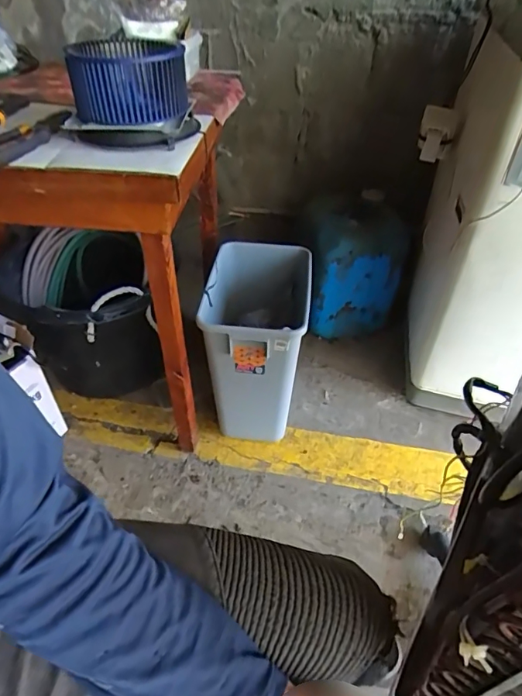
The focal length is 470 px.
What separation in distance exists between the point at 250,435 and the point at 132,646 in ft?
2.742

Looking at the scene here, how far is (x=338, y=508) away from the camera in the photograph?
42.25 inches

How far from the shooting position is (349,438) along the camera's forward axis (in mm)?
1210

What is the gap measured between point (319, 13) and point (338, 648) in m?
1.413

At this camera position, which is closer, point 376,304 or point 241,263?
point 241,263

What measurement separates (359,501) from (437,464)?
0.235 meters

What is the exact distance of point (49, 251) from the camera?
4.234ft

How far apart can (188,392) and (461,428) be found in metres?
0.568

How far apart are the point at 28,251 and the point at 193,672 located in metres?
1.086

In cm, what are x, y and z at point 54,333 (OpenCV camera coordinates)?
(-50.5, -3.5, 114.1)

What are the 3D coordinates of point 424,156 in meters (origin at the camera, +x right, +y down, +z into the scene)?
(0.386, -0.454, 1.105)

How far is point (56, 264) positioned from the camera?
51.53 inches

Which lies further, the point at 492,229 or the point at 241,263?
the point at 241,263

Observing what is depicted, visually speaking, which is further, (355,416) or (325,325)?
(325,325)

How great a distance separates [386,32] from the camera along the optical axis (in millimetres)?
1280

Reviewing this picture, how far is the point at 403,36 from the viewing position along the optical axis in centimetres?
132.7

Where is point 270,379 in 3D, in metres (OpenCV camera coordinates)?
(0.021, 0.069, 1.024)

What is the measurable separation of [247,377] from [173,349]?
0.580 feet

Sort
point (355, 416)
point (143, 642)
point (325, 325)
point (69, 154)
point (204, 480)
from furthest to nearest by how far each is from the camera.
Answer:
1. point (325, 325)
2. point (355, 416)
3. point (204, 480)
4. point (69, 154)
5. point (143, 642)

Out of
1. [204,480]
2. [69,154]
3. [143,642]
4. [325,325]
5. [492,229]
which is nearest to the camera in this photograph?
[143,642]

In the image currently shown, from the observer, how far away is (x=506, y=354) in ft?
3.520

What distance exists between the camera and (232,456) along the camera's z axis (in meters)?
1.183

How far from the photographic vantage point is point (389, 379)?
1.432m
